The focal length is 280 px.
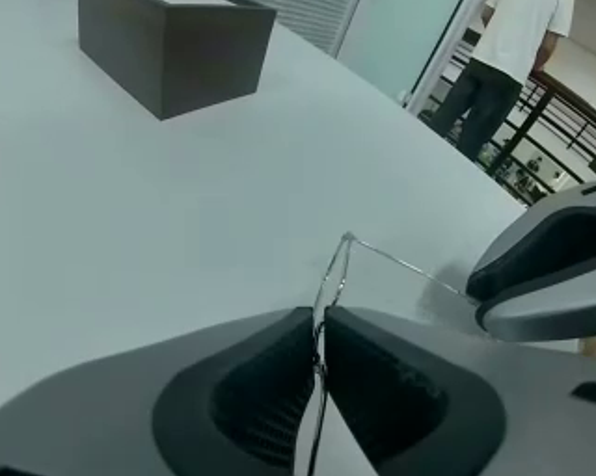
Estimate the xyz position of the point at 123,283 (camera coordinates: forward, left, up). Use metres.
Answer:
(0.139, 0.090, -0.027)

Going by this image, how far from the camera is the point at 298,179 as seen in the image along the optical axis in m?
0.226

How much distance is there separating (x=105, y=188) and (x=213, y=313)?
0.108 meters

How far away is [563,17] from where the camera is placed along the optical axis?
0.808m

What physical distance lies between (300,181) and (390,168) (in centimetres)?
11.1

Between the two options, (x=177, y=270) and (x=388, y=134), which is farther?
(x=388, y=134)

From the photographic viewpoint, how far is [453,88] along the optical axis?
4.753 ft

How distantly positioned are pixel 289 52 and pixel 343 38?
84.0cm

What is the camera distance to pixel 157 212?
6.63 inches

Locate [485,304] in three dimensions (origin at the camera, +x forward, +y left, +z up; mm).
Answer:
(134, -98, -39)

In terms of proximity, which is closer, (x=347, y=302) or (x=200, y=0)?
(x=347, y=302)

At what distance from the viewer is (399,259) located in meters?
0.206

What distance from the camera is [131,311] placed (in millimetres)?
133

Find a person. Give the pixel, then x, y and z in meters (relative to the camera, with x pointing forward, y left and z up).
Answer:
[514,56], at (1.052, -1.178, 0.923)

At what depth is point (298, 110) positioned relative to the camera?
0.973ft

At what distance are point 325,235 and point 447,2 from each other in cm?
200.2

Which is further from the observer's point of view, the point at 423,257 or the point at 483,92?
the point at 483,92

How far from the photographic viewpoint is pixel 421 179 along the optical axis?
0.930 feet
